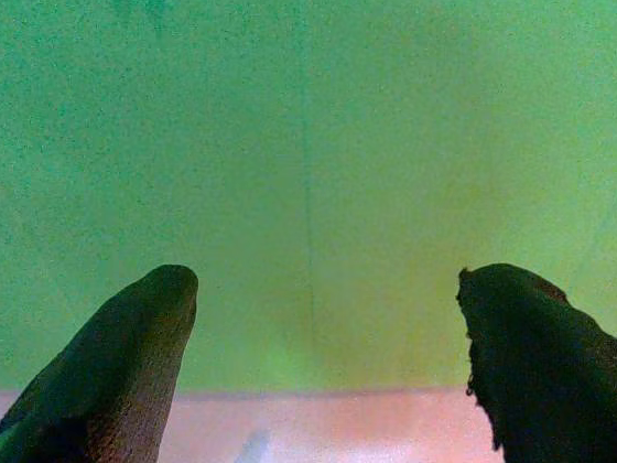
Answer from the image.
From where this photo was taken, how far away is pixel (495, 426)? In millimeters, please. I'd say 86 mm.
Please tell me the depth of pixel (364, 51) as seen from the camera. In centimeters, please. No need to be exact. 14 cm, roughly.
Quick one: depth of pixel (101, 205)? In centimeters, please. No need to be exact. The camera is 18 cm from pixel (101, 205).
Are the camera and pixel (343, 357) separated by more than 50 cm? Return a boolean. False
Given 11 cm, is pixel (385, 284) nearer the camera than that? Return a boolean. False
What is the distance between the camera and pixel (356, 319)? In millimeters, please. 221 mm.
